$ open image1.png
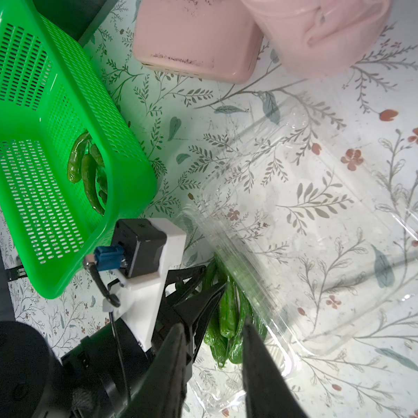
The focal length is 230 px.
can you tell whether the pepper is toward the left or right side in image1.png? left
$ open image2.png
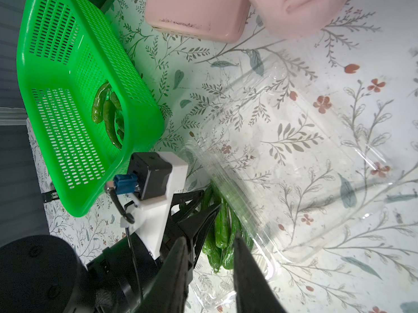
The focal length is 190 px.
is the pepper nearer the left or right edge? left
